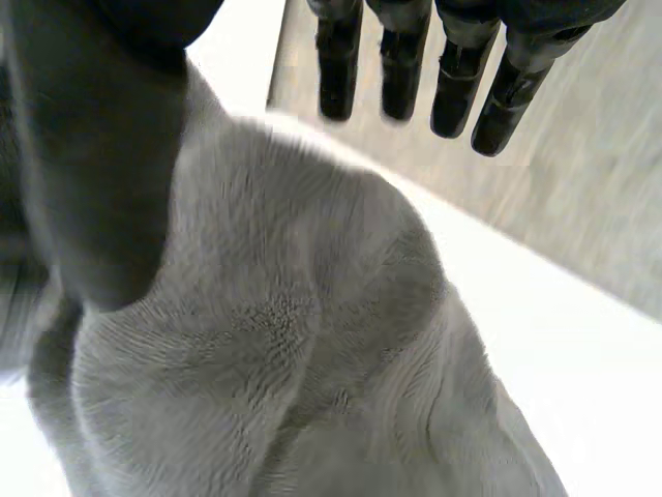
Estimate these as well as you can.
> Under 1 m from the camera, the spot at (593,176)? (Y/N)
Y.
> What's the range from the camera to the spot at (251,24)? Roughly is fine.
The spot at (251,24) sits about 0.80 m away.
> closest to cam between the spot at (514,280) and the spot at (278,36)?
The spot at (514,280).
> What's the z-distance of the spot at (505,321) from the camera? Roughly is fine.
Close to 0.41 m.
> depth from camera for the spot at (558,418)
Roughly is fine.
0.32 m, roughly.
